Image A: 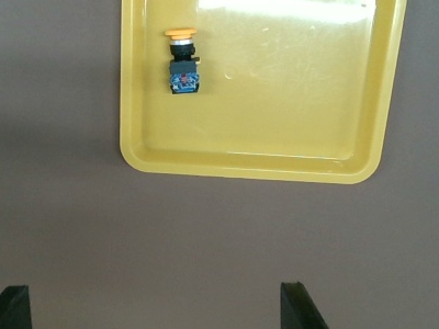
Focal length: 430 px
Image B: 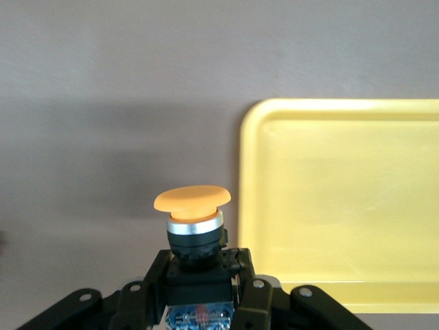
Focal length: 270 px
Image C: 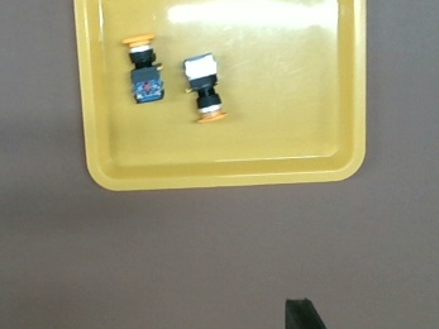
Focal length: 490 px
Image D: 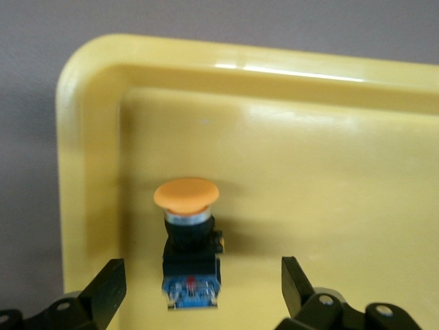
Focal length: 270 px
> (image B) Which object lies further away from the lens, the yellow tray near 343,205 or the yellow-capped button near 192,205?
the yellow tray
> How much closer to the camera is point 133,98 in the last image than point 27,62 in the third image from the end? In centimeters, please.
12 centimeters
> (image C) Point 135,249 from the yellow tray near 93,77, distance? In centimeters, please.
23 centimeters
